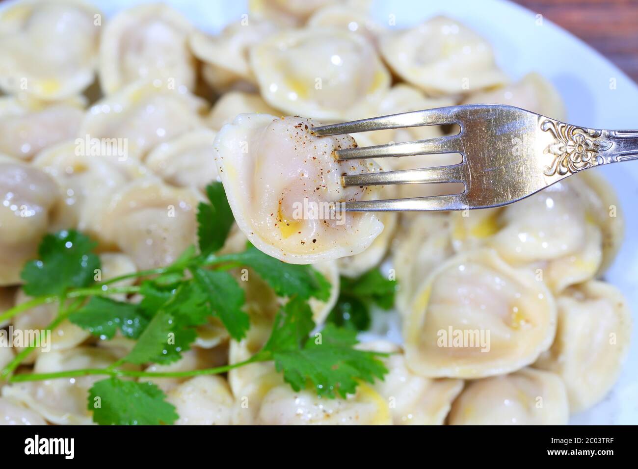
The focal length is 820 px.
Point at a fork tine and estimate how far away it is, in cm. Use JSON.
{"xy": [392, 121], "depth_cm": 19.3}
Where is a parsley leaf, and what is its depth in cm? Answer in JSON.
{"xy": [319, 354], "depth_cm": 22.4}
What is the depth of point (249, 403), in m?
0.238
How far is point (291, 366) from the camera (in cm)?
22.2
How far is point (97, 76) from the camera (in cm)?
31.1
